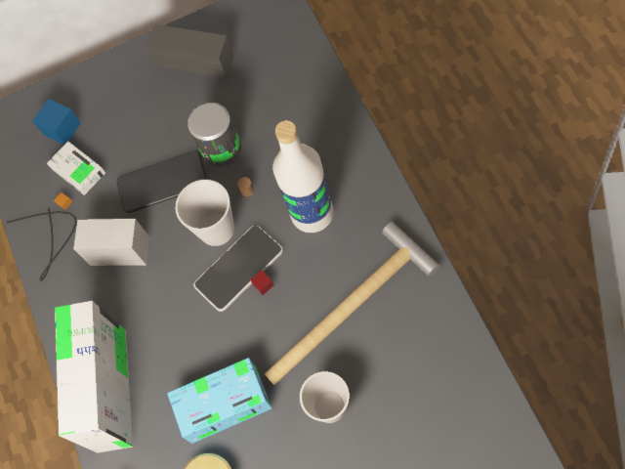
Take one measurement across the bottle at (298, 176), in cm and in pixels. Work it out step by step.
True size ~ 7.1 cm
Endpoints: (278, 183), (322, 169)
Size in the image = sqrt((322 - 278)**2 + (183 - 169)**2) = 46 px
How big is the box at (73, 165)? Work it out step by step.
True size ~ 9.6 cm
Endpoints: (56, 152), (95, 183)
Size in the image = sqrt((95 - 56)**2 + (183 - 152)**2) = 50 px
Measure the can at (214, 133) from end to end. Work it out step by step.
True size ~ 12.1 cm
Endpoints: (200, 105), (229, 163)
Size in the image = sqrt((229 - 200)**2 + (163 - 105)**2) = 65 px
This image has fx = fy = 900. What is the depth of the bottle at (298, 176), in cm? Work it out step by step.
Distance from the camera = focal length * true size / size in the image = 900 * 7.1 / 46 = 138.9 cm
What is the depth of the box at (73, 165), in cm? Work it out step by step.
Distance from the camera = focal length * true size / size in the image = 900 * 9.6 / 50 = 172.8 cm
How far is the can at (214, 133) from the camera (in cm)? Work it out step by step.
Distance from the camera = focal length * true size / size in the image = 900 * 12.1 / 65 = 167.5 cm
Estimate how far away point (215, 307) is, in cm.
153.2
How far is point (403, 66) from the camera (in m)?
2.465
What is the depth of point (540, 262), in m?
2.206
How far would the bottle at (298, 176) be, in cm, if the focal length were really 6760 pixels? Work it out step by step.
Distance from the camera = focal length * true size / size in the image = 6760 * 7.1 / 46 = 1043.4 cm
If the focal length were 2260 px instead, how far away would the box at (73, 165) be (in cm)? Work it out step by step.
Distance from the camera = focal length * true size / size in the image = 2260 * 9.6 / 50 = 433.9 cm
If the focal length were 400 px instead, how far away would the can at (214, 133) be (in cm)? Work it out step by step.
Distance from the camera = focal length * true size / size in the image = 400 * 12.1 / 65 = 74.5 cm
